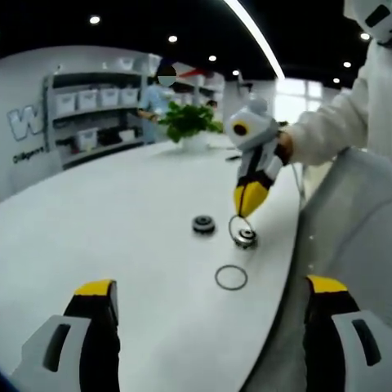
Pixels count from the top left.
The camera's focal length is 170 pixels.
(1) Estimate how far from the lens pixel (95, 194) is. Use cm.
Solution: 48.5 cm from the camera.
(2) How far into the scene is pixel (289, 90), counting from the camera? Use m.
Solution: Maybe 3.758 m.
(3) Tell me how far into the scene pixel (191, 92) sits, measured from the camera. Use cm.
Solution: Estimated at 338.9 cm.
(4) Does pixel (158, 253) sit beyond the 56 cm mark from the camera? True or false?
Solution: False
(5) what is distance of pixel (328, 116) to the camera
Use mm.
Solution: Estimated at 248 mm.
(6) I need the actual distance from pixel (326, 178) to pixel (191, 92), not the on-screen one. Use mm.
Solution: 3857 mm
